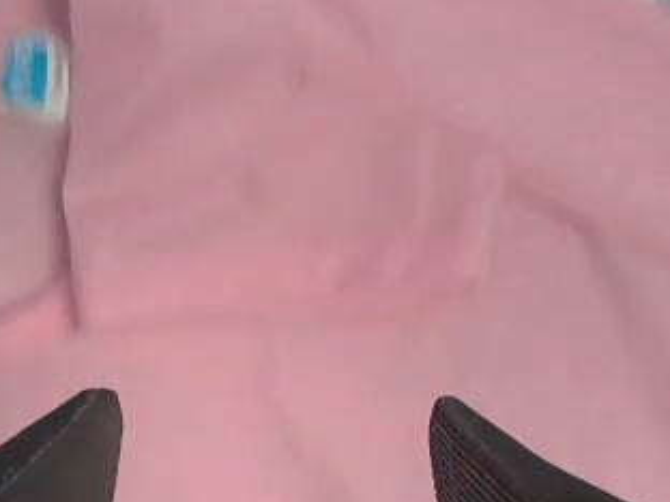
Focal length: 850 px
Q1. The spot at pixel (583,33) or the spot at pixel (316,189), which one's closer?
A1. The spot at pixel (316,189).

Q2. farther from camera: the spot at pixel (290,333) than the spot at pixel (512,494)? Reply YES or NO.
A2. YES.

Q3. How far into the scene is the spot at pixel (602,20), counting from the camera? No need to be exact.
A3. 362 millimeters.

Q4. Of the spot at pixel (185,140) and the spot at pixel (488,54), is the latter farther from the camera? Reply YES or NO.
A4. YES.

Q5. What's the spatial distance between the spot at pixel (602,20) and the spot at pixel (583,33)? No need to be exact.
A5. 12 millimeters.

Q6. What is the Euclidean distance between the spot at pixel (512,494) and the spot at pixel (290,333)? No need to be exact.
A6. 209 millimeters.

